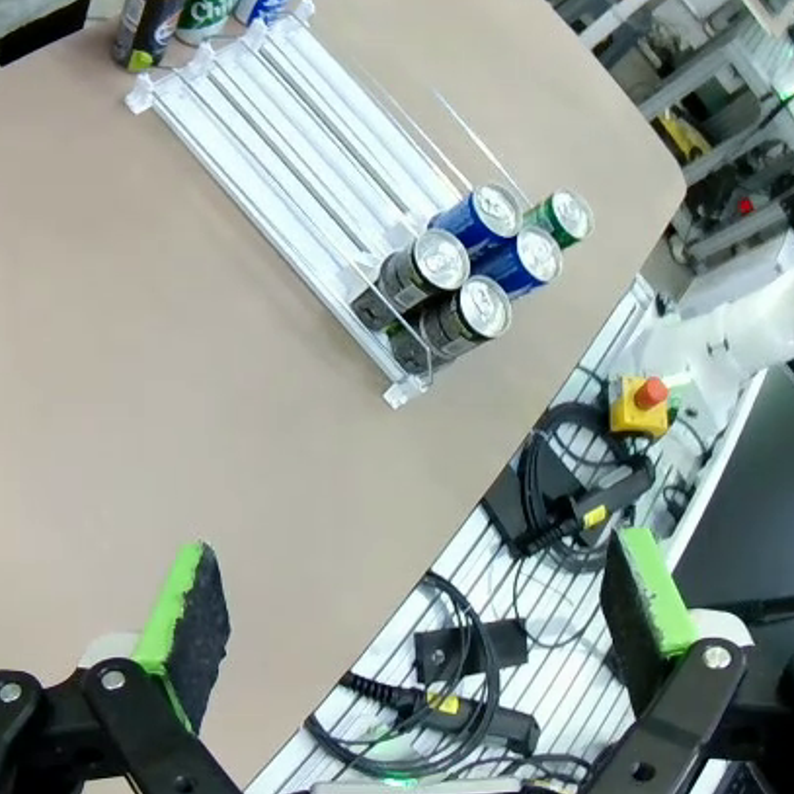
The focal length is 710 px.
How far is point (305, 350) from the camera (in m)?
0.61
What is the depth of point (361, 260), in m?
0.66
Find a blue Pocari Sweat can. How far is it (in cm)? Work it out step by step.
Position in the image: (482, 219)
Opposite edges: (463, 199), (495, 246)
Size in pixels = √((495 - 463)² + (246 - 199)²) = 57 px
True size ≈ 4.8 cm
Distance from the camera = focal length · true size / size in pixels = 710 · 4.8 / 57 = 59.8 cm
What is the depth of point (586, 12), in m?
2.41
